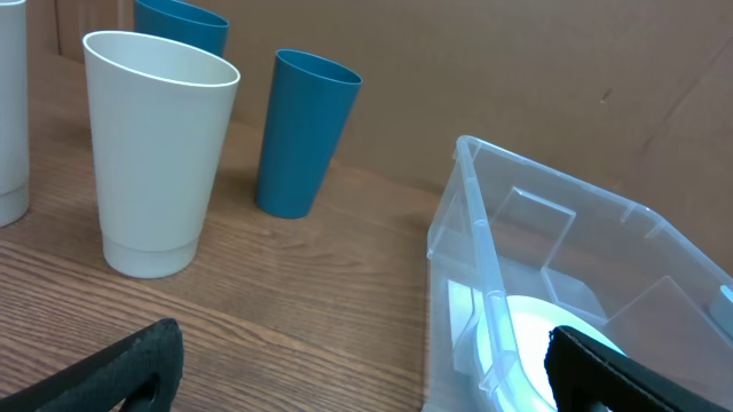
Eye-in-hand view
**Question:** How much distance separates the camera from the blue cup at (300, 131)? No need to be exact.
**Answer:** ~0.36 m

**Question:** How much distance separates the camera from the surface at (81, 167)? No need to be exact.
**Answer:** ~0.37 m

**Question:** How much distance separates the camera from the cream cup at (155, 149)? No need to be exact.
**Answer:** ~0.23 m

